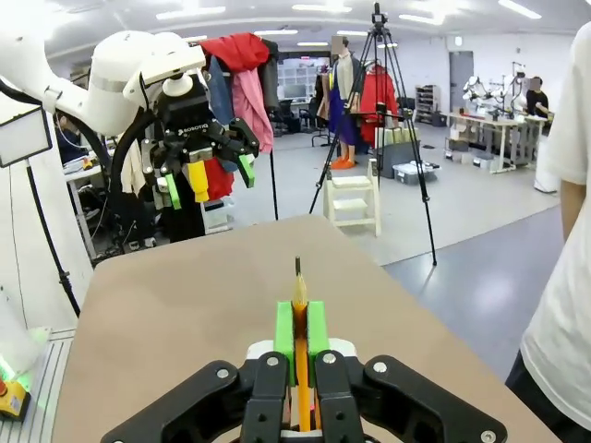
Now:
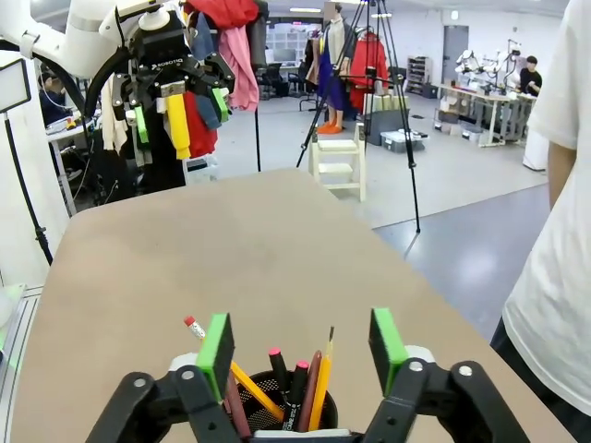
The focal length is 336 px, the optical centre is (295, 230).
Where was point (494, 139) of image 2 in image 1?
[505, 165]
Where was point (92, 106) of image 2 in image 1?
[120, 166]
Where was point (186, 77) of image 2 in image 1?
[212, 144]
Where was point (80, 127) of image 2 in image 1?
[97, 168]
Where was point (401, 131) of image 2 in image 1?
[413, 163]
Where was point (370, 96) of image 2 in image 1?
[381, 130]
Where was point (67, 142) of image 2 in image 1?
[84, 181]
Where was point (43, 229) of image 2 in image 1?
[67, 273]
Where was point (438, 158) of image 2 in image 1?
[450, 188]
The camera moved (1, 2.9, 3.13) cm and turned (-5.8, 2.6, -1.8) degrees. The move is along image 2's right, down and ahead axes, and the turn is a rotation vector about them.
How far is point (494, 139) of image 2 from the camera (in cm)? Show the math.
Same point in image 1: (505, 165)
Lens distortion: too large to triangulate
Estimated depth: about 452.0 cm
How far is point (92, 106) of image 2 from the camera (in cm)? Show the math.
Same point in image 1: (120, 166)
Lens distortion: too large to triangulate
Estimated depth: about 40.8 cm
